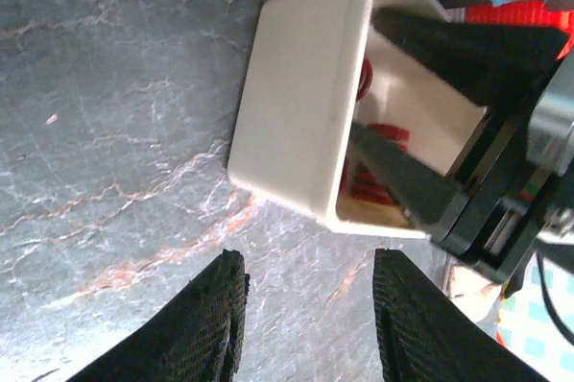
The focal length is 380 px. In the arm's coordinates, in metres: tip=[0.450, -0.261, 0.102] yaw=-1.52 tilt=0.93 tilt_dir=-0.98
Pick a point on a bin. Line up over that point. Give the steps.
Bin: pixel (297, 104)
Going straight down, the gripper lands at: (150, 233)
Offset right in the picture ≈ 0.039 m
Offset up in the picture ≈ 0.053 m
Picture right, in the arm's axes = (cos(yaw), sin(yaw)) = (cos(-1.52), sin(-1.52)) = (0.051, -0.999)
Picture up, in the arm's axes = (-sin(yaw), cos(yaw)) = (0.999, 0.051)
Move = offset right × picture right + offset up × picture up = 0.039 × (0.051, -0.999) + 0.053 × (0.999, 0.051) = (0.055, -0.036) m
Goal = tip + move = (0.450, -0.261) + (0.055, -0.036) = (0.505, -0.297) m
Distance to move = √(0.055² + (-0.036)²) = 0.066 m
Already lined up (within 0.02 m)? 0.066 ≥ 0.02, so no
